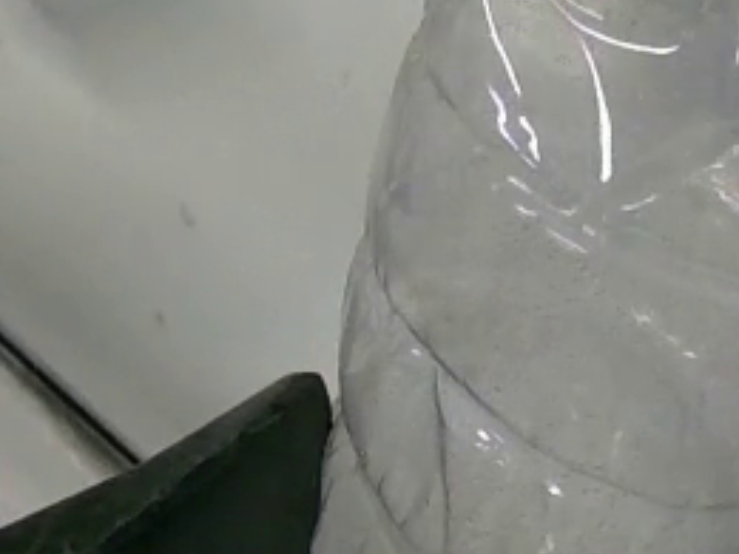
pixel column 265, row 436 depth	13 centimeters.
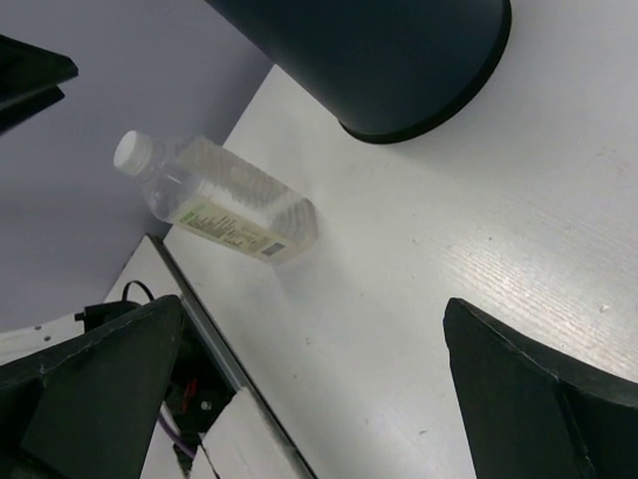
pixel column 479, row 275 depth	40 centimeters.
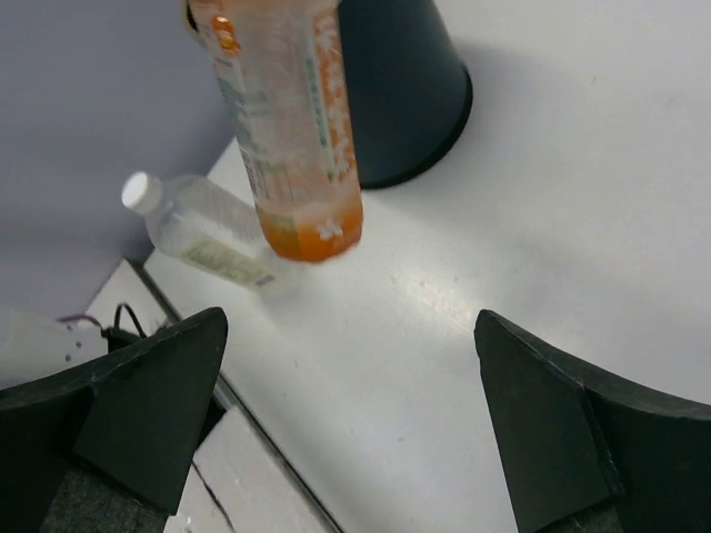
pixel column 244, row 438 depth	53 centimeters.
